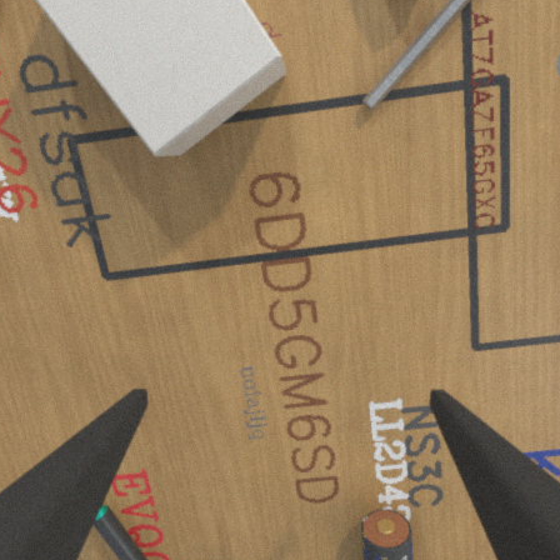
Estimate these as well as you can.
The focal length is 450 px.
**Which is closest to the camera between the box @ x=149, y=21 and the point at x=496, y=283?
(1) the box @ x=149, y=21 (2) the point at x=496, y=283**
(1) the box @ x=149, y=21

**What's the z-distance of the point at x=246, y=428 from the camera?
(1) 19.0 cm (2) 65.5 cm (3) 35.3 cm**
(1) 19.0 cm

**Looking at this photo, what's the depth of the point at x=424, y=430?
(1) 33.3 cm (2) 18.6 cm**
(2) 18.6 cm

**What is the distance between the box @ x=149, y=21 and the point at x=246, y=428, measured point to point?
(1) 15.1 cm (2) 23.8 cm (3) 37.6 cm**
(1) 15.1 cm

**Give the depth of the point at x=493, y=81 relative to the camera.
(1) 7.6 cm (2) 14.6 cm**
(2) 14.6 cm

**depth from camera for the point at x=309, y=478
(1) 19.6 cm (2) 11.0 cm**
(1) 19.6 cm

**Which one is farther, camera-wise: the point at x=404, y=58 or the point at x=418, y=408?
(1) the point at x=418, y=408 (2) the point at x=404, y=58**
(1) the point at x=418, y=408

